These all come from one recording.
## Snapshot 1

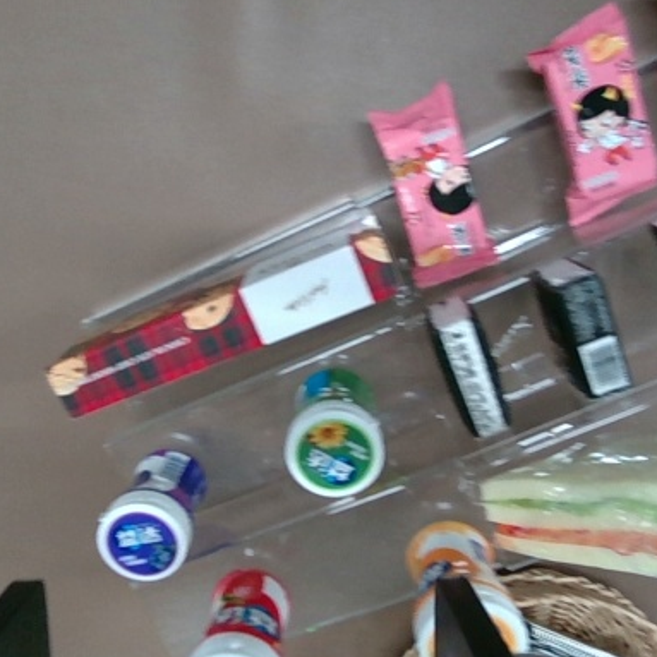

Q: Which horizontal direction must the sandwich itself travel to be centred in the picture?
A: Left
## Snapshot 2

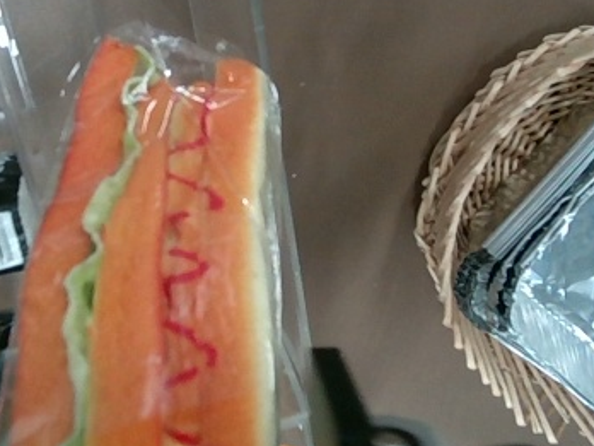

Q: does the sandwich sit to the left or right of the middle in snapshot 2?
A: Left
